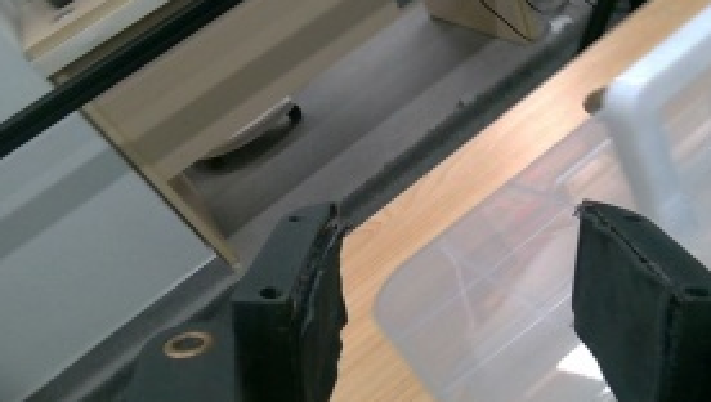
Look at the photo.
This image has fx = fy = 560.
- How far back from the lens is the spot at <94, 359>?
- Roughly 153.9 centimeters.
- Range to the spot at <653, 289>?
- Roughly 7.4 centimeters.
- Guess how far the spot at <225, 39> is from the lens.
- Roughly 140.4 centimeters.
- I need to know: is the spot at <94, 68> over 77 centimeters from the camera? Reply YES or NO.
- YES.
